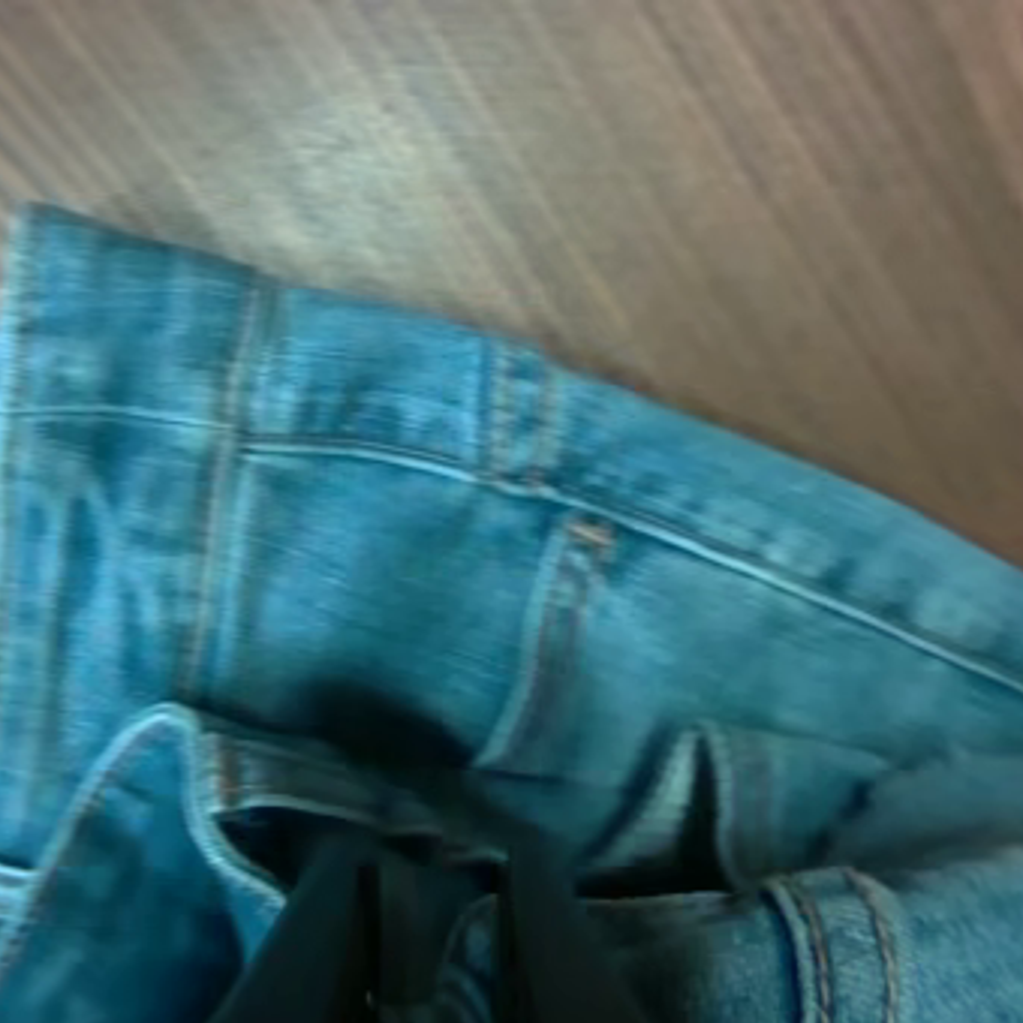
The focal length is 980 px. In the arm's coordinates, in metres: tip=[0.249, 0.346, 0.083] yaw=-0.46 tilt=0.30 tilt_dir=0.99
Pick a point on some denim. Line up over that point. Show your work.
Denim: at (332, 573)
Spot straight below the gripper: (421, 648)
Error right in the image ≈ -0.016 m
Error up in the image ≈ 0.014 m
Image right, in the arm's axes = (cos(yaw), sin(yaw)) = (cos(-0.46), sin(-0.46)) = (0.896, -0.444)
Image up, in the arm's axes = (-sin(yaw), cos(yaw)) = (0.444, 0.896)
Move = error right × image right + error up × image up = -0.016 × (0.896, -0.444) + 0.014 × (0.444, 0.896) = (-0.008, 0.020) m
Goal = tip + move = (0.249, 0.346) + (-0.008, 0.020) = (0.241, 0.366) m
Length of the move = √((-0.008)² + 0.020²) = 0.022 m
Already lined up (within 0.02 m)? 0.022 ≥ 0.02, so no
